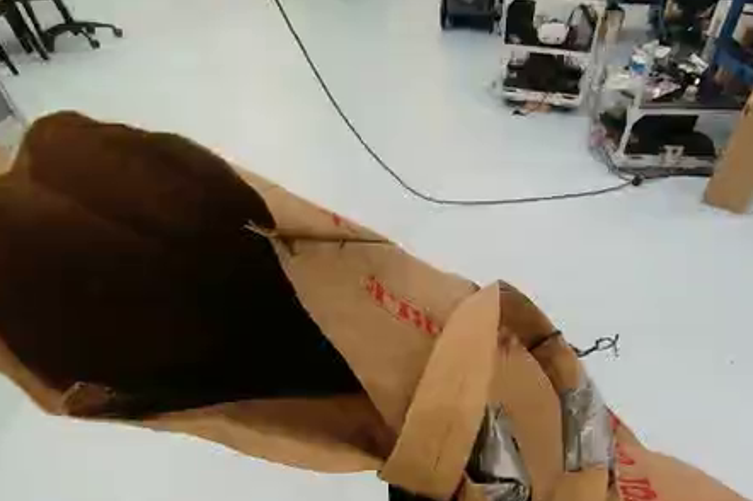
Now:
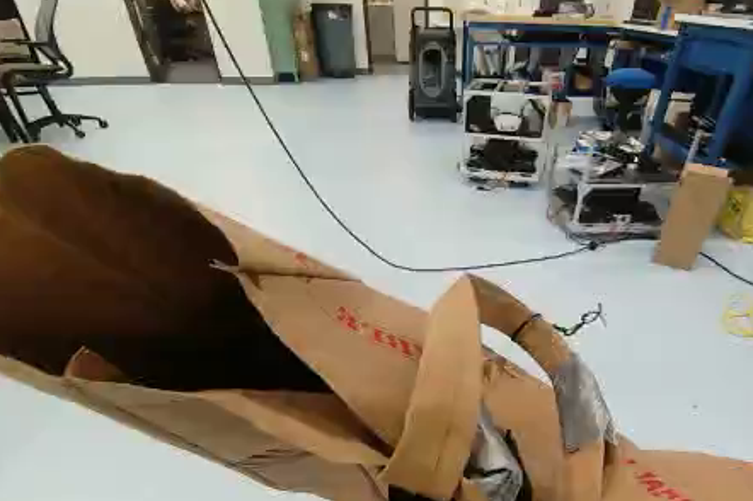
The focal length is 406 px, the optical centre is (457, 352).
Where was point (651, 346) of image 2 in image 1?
[691, 296]
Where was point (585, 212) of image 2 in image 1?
[632, 142]
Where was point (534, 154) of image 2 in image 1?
[579, 72]
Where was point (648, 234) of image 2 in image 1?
[700, 170]
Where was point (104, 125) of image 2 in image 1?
[119, 33]
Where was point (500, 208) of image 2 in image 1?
[536, 135]
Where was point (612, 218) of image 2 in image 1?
[662, 150]
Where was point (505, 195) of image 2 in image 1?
[543, 120]
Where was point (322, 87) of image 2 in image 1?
out of view
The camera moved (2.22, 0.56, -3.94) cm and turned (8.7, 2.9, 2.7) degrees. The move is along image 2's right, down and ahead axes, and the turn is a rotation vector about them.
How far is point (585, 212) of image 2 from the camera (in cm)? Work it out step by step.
Same point in image 1: (632, 142)
Lens distortion: small
With the camera's turn undone = (632, 142) rotated by (-8.7, -2.9, -2.7) degrees = (590, 211)
Parallax in x = 590 - 585 = 5 px, too small to triangulate
Depth by eye ~ 224.3 cm
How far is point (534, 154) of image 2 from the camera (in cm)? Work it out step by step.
Same point in image 1: (579, 72)
Lens distortion: small
With the camera's turn undone = (579, 72) rotated by (-8.7, -2.9, -2.7) degrees = (537, 153)
Parallax in x = 537 - 534 = 3 px, too small to triangulate
Depth by eye ~ 275.4 cm
